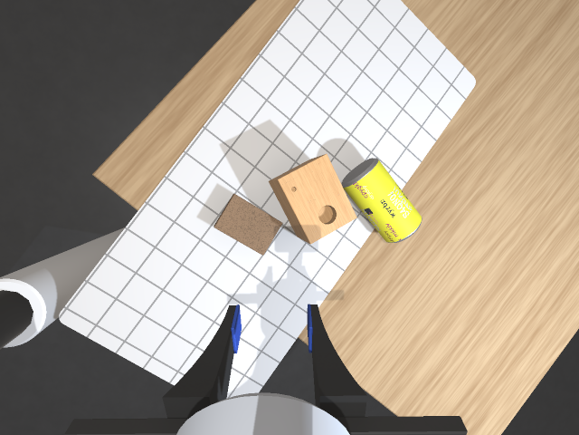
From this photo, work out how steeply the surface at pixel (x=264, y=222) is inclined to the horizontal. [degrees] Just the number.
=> 0
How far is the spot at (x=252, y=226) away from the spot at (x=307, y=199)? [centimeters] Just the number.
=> 9
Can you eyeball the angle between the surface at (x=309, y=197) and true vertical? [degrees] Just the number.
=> 90
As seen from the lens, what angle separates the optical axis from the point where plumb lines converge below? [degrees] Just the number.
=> 13
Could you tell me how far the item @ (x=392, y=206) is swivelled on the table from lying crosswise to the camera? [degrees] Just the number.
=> 49
